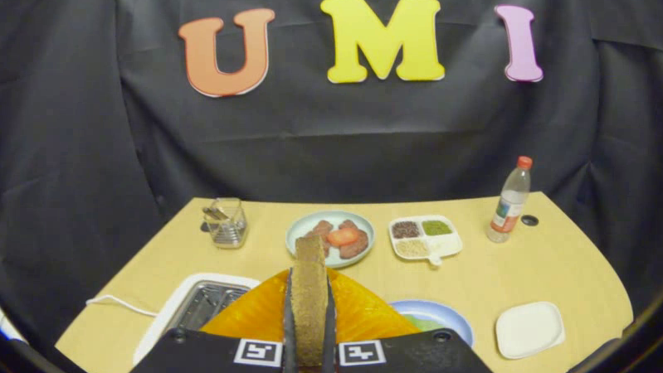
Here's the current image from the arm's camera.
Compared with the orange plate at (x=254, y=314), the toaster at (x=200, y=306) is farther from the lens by 0.181 m.
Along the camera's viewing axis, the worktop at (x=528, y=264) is 0.449 m out.
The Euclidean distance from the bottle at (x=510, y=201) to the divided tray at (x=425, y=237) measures 0.219 m.
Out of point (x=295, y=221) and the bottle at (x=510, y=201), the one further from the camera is point (x=295, y=221).
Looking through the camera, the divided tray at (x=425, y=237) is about 0.587 m away.
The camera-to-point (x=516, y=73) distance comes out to 0.639 m.
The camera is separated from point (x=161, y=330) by 0.206 m.
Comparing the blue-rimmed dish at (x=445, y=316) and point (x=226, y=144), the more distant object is point (x=226, y=144).
